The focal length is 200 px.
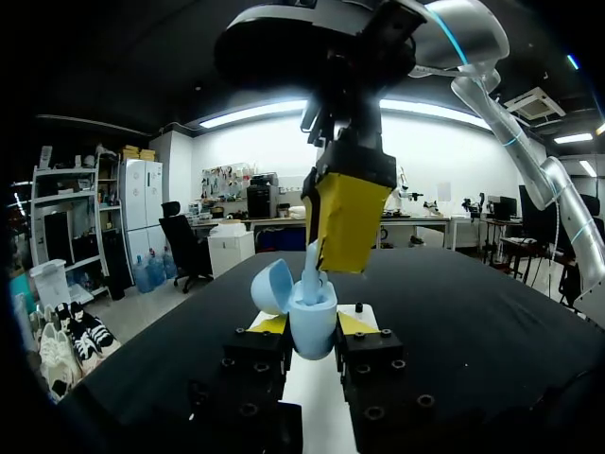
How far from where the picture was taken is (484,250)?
274.0 centimetres

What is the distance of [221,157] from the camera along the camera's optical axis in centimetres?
312.3

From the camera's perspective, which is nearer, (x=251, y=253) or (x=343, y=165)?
(x=343, y=165)

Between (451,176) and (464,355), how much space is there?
11.610 ft

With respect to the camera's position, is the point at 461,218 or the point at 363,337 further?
the point at 461,218

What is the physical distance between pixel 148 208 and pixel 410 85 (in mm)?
4473

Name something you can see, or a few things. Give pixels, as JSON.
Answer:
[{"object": "earbud", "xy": [312, 270]}]

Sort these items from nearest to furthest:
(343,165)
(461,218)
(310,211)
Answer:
(343,165) < (310,211) < (461,218)

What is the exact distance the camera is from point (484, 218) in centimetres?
214.6

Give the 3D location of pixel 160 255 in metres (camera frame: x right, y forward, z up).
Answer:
(-2.324, 2.296, -0.262)

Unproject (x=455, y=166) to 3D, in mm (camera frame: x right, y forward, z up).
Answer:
(2398, 2680, 1233)

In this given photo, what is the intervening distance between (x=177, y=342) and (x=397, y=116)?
3675 millimetres

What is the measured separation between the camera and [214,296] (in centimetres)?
32.9

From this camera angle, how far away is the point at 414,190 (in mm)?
2829

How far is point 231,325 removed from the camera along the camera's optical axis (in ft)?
0.792

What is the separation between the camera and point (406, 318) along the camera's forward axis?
0.797 ft

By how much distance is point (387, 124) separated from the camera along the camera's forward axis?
2753mm

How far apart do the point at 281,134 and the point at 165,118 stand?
7.647 feet
